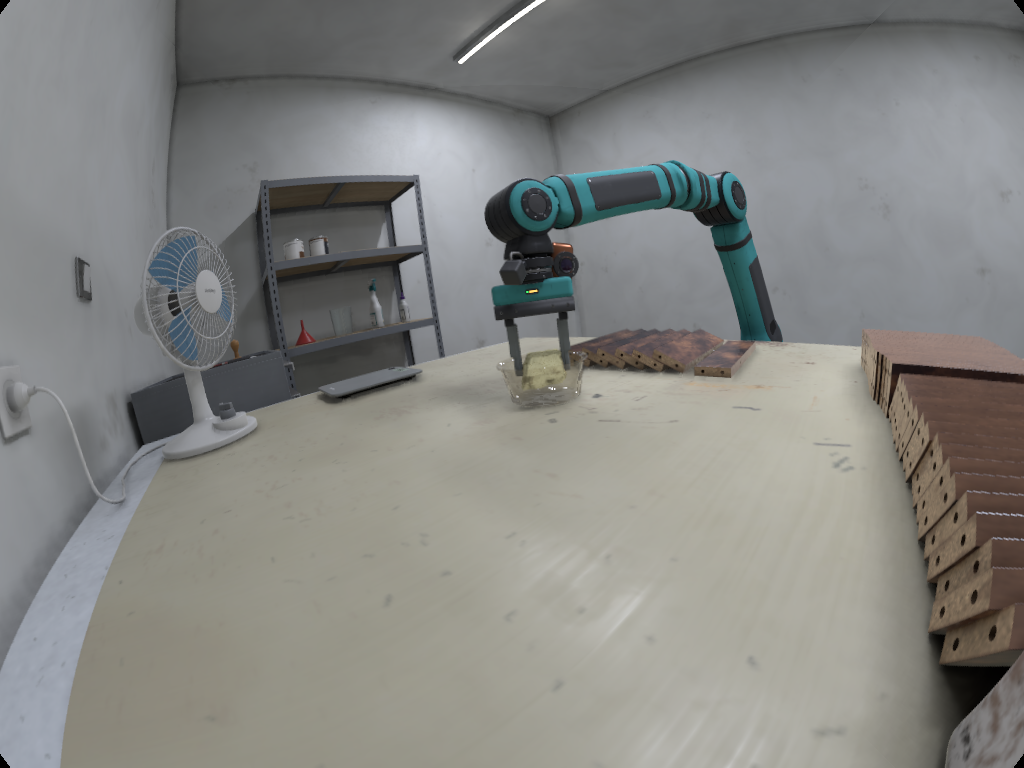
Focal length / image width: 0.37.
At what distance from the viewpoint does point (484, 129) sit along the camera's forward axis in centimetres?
269.4

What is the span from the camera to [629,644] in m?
0.136

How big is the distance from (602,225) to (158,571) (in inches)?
138.23

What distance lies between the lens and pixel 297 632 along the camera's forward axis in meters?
0.154

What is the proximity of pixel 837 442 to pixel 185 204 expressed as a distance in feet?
8.733

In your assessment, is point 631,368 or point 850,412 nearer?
point 850,412

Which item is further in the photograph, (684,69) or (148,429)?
(684,69)

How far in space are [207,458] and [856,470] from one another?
79.1 cm

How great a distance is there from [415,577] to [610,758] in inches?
5.97

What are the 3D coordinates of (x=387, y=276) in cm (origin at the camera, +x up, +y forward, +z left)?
(70.6, 234.3, 81.8)

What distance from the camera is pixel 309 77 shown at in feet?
5.637

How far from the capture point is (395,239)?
2300 mm

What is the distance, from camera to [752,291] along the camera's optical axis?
30.52 inches

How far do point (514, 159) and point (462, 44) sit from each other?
1222 mm

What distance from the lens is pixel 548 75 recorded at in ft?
7.638

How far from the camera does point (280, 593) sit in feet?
0.608

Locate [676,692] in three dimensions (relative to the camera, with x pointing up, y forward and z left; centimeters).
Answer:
(-12.1, 10.5, -6.5)

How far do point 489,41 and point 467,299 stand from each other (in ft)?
6.287

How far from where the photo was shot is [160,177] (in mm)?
1137

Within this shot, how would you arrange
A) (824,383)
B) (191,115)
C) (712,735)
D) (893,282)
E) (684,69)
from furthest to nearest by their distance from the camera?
(684,69) → (893,282) → (191,115) → (824,383) → (712,735)

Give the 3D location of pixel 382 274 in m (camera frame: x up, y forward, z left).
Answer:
(0.715, 2.319, 0.845)

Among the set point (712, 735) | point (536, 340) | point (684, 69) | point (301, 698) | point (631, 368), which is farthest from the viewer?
point (684, 69)

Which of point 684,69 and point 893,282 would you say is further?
point 684,69
